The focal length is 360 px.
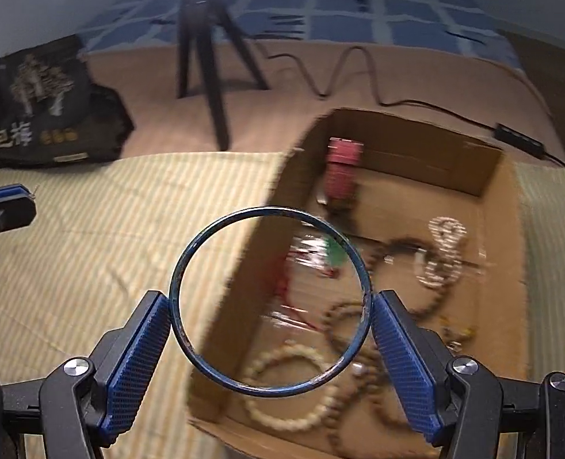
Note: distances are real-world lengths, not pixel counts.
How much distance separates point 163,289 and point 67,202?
164mm

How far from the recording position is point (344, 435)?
19.3 cm

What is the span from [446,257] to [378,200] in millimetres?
76

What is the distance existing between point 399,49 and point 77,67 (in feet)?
1.423

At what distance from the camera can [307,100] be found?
0.395m

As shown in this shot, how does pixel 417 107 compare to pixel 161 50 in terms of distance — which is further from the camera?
pixel 161 50

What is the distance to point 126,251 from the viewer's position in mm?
288

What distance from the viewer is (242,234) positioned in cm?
28.9

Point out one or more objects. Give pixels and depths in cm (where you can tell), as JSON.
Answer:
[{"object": "cable", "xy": [336, 74]}, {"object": "thin blue bangle", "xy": [186, 258]}, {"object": "black tripod", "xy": [209, 50], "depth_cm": 30.8}, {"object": "red band", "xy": [344, 171]}]

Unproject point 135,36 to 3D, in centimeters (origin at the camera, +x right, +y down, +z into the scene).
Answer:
(-28.6, -37.2, 57.2)

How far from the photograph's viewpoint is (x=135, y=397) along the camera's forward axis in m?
0.082

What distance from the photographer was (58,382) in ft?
0.216

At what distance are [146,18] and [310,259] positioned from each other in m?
0.688

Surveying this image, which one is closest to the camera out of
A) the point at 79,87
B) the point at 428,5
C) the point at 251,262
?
the point at 251,262

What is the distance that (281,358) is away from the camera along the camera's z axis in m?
0.222

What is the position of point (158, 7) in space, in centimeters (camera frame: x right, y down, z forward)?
(-29.1, -51.9, 67.7)

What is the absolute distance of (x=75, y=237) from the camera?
0.299m

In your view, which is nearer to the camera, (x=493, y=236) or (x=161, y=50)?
(x=493, y=236)
